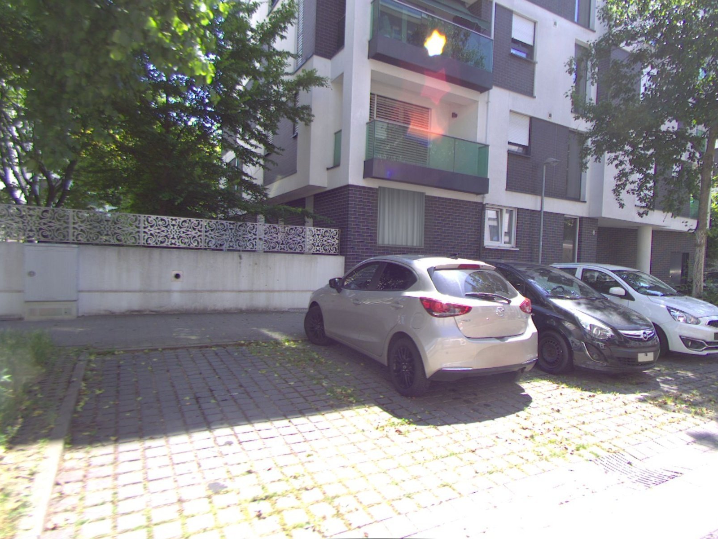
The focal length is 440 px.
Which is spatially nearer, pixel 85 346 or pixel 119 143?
pixel 85 346

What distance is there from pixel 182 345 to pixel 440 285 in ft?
12.9

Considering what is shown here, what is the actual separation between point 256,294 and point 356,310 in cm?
508

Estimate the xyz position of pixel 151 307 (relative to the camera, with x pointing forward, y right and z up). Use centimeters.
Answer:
(919, -418, -73)

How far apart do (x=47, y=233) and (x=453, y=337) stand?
8043 mm

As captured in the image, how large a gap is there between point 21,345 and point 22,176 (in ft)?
26.3

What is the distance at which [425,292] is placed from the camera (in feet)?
14.9

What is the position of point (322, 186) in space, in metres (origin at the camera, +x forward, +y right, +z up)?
(12.19, -0.98, 2.19)

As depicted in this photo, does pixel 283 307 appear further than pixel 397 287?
Yes

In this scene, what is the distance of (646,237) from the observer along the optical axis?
17484mm

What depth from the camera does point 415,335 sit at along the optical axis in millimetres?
4534

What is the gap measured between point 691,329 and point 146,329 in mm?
8666

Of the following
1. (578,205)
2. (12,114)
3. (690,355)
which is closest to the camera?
(12,114)

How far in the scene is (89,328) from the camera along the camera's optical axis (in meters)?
7.09

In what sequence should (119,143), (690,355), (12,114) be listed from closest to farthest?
(12,114) < (690,355) < (119,143)

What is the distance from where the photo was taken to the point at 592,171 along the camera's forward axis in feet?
49.7

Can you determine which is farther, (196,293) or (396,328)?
(196,293)

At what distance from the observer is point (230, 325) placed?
7701mm

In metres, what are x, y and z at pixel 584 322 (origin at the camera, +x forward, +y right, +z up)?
(5.57, 2.92, -0.66)

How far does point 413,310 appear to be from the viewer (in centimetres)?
455

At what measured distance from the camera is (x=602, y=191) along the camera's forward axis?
49.2 feet

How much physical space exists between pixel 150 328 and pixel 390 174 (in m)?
6.42

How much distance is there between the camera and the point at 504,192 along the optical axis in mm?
13449
